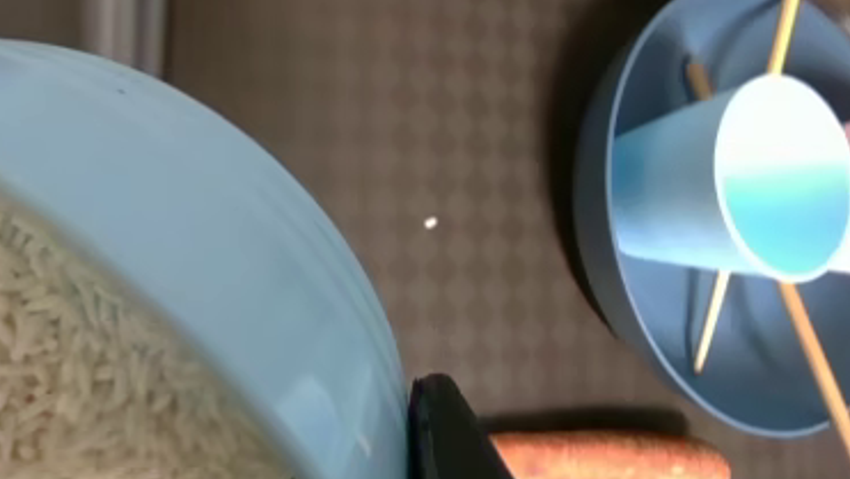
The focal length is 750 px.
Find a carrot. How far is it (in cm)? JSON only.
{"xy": [644, 466], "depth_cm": 30.6}
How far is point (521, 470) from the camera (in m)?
0.289
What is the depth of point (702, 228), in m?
0.273
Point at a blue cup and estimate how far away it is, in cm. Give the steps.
Location: (686, 218)
Edges: (733, 90), (733, 271)
Size in pixels = 271 - 90 = 181 px
True size ≈ 6.7 cm
Distance from the camera = focal length × true size / size in pixels = 750 × 6.7 / 181 = 27.8 cm
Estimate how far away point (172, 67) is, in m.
0.271
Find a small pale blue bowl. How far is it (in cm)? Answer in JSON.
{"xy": [757, 390], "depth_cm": 34.9}
